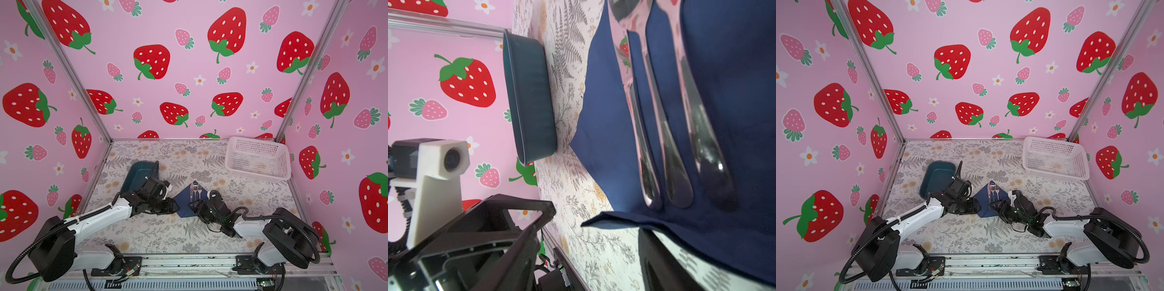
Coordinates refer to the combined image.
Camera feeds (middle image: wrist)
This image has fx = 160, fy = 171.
The utensils near <667, 141> appear at a camera distance of 107mm.
Point <591, 275> is at a depth of 274mm.
In this image, the depth of point <503, 127> is roughly 657mm.
